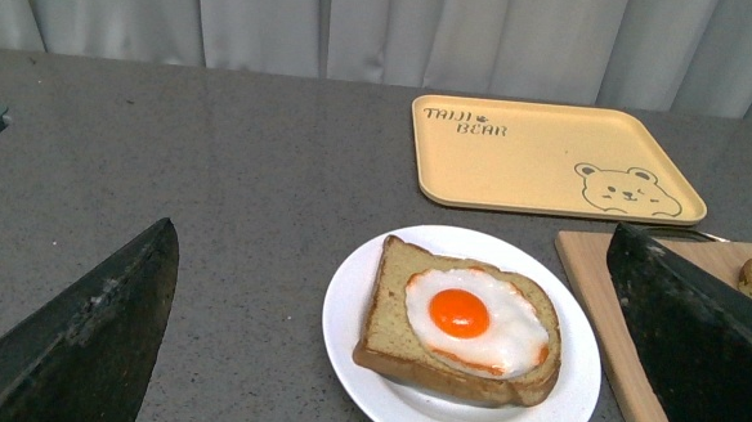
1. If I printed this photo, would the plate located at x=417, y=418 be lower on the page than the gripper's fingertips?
Yes.
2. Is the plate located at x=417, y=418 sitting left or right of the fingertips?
From what I can see, right.
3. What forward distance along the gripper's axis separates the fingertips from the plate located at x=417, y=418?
4.6 inches more.
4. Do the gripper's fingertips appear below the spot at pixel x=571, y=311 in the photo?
No.
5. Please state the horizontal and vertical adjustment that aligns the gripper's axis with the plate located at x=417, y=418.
Move the gripper 1.6 inches to the right and 9.6 inches down.
